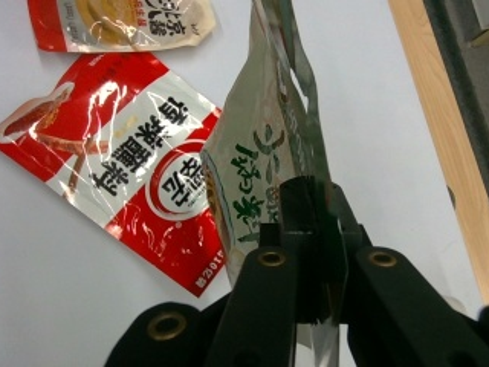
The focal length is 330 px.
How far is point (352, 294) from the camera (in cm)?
7.3
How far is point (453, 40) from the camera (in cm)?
135.2
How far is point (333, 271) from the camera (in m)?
0.077
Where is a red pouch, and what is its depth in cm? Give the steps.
Location: (107, 138)
Endpoints: (91, 220), (190, 88)
Apparent span = √((190 − 91)² + (220 − 88)²) = 165 px
Actual span ≈ 15.4 cm
Distance = focal length × actual span / apparent span = 330 × 15.4 / 165 = 30.8 cm
